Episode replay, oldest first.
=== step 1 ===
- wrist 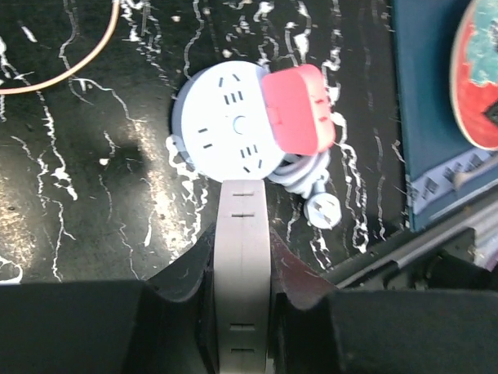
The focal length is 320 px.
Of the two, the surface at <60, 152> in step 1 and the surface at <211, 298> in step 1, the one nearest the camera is the surface at <211, 298> in step 1.
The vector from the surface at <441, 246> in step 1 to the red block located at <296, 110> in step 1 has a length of 37.0 centimeters.
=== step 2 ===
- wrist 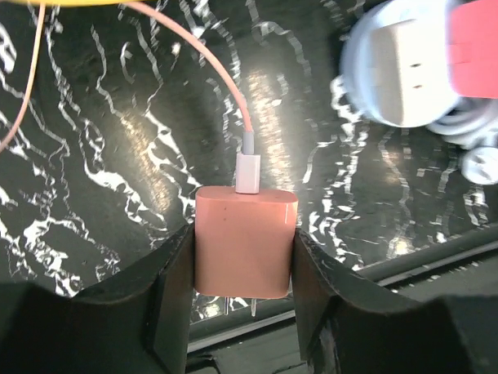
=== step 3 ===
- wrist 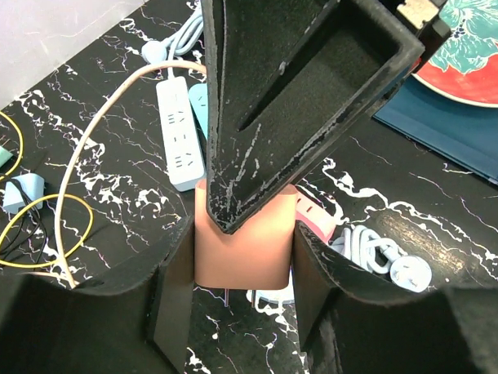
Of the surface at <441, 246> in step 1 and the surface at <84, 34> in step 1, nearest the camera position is the surface at <84, 34> in step 1.
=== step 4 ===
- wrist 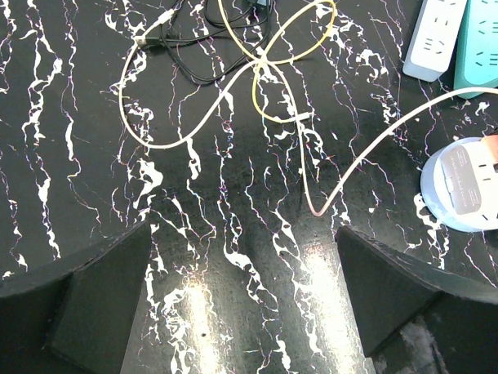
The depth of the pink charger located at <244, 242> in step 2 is 12.7 centimeters.
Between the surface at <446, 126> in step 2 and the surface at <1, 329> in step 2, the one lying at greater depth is the surface at <446, 126> in step 2.
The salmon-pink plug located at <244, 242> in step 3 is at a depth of 12.7 centimeters.
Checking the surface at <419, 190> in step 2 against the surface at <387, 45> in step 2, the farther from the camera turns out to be the surface at <419, 190> in step 2.
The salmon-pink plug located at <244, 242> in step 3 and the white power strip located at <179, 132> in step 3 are 31.9 centimeters apart.
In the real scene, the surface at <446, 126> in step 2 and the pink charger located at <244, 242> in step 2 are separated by 23.3 centimeters, point to point.
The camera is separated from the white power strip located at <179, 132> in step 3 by 41.8 centimeters.
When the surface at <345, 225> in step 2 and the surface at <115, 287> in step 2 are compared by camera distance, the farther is the surface at <345, 225> in step 2.
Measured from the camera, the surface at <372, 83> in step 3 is 8.1 centimeters away.
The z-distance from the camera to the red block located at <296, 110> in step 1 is 23.4 centimeters.
